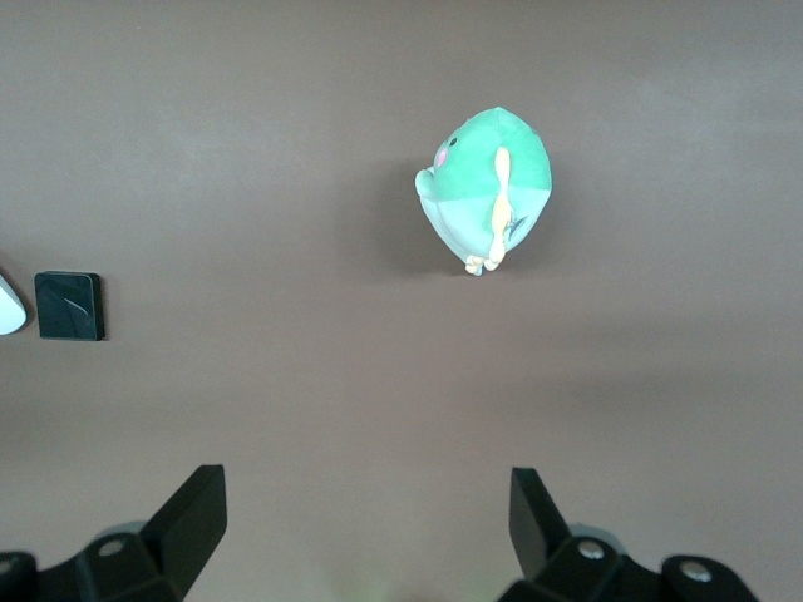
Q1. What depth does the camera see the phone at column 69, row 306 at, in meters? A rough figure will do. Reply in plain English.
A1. The z-distance from the camera to the phone at column 69, row 306 is 0.59 m.

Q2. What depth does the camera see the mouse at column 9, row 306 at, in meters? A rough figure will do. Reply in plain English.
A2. The z-distance from the camera to the mouse at column 9, row 306 is 0.59 m.

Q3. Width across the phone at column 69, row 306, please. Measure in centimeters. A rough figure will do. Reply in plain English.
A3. The physical width of the phone at column 69, row 306 comes out to 8 cm.

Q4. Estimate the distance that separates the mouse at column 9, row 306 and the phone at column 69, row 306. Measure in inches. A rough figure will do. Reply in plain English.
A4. The Euclidean distance from the mouse at column 9, row 306 to the phone at column 69, row 306 measures 3 in.

